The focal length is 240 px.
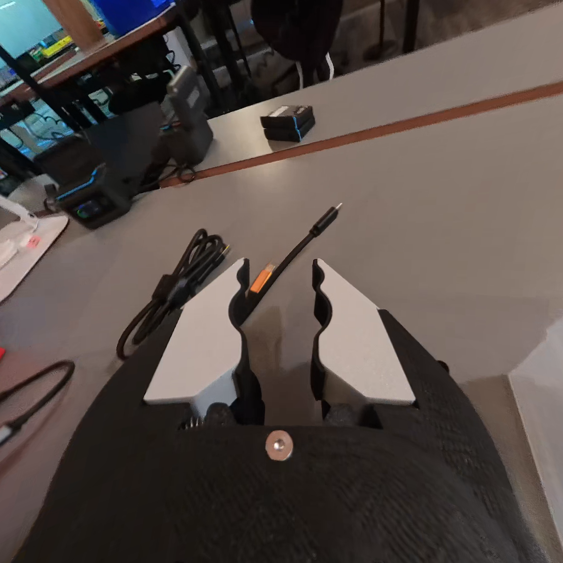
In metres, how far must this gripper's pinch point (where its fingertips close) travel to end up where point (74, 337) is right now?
0.237

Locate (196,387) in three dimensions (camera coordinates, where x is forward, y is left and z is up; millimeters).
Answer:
(66, 23, -29)

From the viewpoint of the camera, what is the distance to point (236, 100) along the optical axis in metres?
1.540

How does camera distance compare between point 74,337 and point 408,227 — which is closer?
point 408,227

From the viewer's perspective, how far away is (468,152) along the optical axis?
201 mm

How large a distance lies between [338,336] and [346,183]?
191 mm

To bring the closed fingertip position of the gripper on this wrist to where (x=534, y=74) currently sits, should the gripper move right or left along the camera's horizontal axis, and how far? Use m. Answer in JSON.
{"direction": "right", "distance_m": 0.239}

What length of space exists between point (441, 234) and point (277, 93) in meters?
2.486

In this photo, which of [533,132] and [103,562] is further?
[533,132]

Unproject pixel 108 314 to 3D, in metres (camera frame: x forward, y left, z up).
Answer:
(0.241, 0.177, -0.033)

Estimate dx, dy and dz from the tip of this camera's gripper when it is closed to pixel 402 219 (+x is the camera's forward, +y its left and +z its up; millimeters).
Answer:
(34, -96, 36)

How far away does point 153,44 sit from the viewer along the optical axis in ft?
4.018

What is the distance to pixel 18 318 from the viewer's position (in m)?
0.291

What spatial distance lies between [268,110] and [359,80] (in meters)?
0.135

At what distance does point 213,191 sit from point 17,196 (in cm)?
60.7

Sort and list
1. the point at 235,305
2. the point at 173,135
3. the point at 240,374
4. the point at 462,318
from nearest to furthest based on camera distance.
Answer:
the point at 240,374
the point at 235,305
the point at 462,318
the point at 173,135

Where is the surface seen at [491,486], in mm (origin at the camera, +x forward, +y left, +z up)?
(47, -42, -41)

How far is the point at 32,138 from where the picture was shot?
2745mm

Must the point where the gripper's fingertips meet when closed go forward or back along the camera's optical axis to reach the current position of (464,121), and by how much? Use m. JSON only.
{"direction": "forward", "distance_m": 0.067}

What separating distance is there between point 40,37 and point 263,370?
5.126m

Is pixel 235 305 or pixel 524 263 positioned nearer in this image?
pixel 235 305

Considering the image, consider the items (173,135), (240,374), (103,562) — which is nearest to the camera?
(103,562)

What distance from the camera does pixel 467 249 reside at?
15.8 centimetres

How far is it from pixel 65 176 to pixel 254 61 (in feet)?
11.056

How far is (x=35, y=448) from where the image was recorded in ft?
0.612

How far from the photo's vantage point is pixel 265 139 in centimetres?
32.3

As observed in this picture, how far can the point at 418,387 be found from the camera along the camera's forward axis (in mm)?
65
